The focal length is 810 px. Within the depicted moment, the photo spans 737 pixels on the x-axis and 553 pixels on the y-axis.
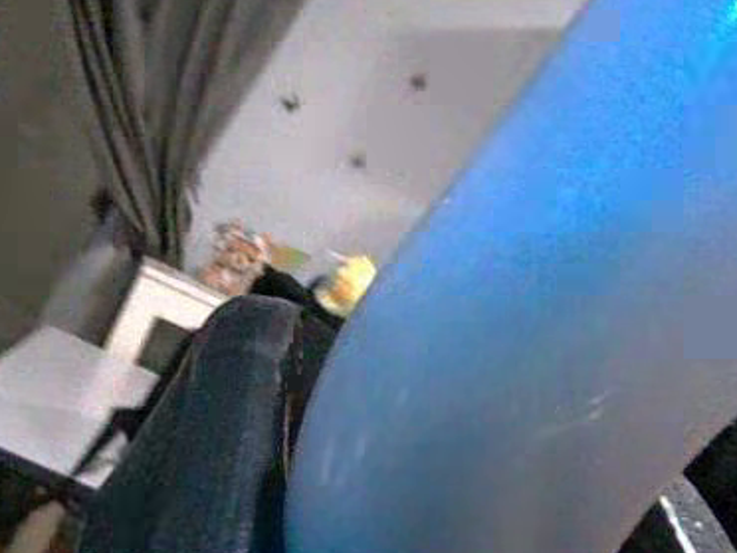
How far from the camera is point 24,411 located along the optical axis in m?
0.878

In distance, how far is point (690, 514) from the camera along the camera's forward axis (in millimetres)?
65

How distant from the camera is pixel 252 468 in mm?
62

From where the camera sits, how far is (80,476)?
2.648 feet

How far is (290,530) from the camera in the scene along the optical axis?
6.0 cm

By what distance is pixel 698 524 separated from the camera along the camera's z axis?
6.5 cm

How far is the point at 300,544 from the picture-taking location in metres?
0.059
